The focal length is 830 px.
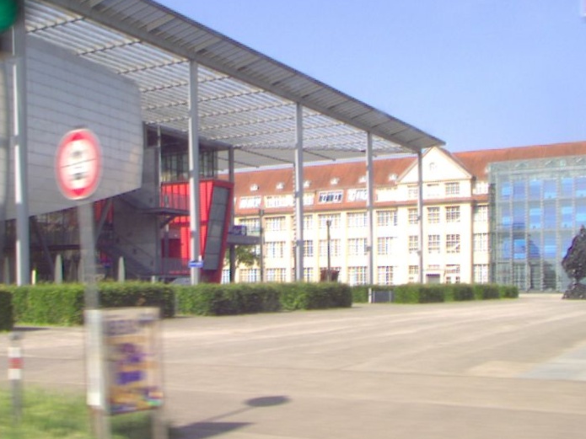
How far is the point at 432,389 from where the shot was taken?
11075 millimetres

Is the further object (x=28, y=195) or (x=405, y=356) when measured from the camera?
(x=28, y=195)

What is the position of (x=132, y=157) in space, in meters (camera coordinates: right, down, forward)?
(-10.09, -3.75, 51.66)

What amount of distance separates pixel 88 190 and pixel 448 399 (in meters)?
5.31

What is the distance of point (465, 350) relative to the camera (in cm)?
1762

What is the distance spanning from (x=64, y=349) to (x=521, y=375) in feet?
34.8

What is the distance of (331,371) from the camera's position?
516 inches

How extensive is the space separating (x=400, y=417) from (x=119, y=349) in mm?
3537

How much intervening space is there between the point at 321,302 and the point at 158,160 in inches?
663

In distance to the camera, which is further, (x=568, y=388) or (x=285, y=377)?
(x=285, y=377)

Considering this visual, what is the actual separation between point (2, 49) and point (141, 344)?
174 inches

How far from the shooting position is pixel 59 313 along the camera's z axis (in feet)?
95.6

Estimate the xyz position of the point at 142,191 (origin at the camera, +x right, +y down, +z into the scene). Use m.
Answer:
(-10.46, -1.82, 57.16)

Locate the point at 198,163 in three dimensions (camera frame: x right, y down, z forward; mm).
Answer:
(-6391, -3572, 55526)

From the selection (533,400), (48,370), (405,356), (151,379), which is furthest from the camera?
(405,356)

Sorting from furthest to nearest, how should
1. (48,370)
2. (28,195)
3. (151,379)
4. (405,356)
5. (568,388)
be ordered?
(28,195) > (405,356) > (48,370) > (568,388) > (151,379)

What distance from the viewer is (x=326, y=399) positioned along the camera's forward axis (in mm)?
10336

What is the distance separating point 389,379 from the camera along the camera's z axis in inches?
478

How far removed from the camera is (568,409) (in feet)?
31.1

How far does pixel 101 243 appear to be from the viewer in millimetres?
56266

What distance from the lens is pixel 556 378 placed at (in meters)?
12.0

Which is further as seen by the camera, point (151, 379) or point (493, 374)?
point (493, 374)

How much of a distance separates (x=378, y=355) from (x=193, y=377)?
479cm
